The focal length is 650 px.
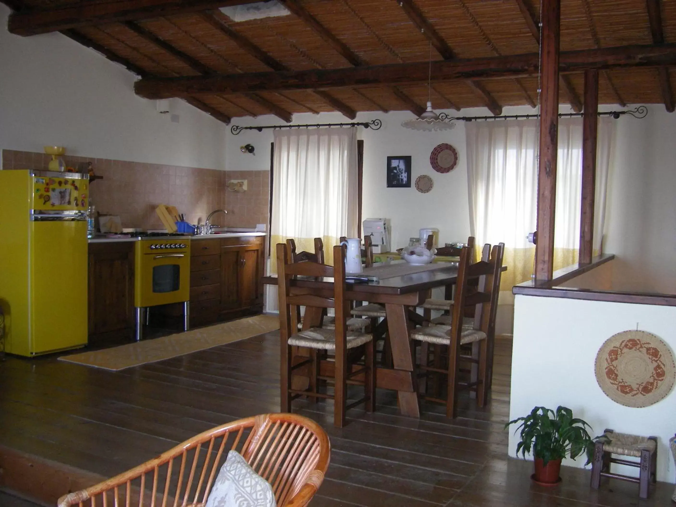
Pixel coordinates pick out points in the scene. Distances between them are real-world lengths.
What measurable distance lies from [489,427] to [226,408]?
5.07 feet

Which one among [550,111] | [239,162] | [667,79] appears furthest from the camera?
[239,162]

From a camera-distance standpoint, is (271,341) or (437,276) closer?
(437,276)

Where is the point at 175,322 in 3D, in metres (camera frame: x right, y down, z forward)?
(-1.69, 0.72, 6.71)

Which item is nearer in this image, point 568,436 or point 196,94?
point 568,436

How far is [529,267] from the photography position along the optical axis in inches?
246

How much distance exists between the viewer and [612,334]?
297 cm

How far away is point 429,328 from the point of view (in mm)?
3992

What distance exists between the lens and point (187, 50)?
618cm

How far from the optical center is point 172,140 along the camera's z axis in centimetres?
718

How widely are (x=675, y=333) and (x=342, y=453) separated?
1.64m

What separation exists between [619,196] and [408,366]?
3392mm

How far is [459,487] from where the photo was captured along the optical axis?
112 inches

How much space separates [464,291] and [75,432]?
2.25m

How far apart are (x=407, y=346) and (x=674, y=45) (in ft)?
9.90

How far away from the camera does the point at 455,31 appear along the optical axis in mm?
5074

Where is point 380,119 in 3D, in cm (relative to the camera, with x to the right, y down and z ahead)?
(46, -146, 704)

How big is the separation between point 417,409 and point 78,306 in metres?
3.07

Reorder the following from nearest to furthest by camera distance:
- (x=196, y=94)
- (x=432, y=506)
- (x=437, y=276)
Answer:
(x=432, y=506) < (x=437, y=276) < (x=196, y=94)

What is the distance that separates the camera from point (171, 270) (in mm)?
6258

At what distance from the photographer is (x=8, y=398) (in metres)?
3.97

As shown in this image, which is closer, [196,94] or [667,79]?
[667,79]

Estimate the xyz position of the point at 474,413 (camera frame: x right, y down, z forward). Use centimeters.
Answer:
(82, 97, 389)
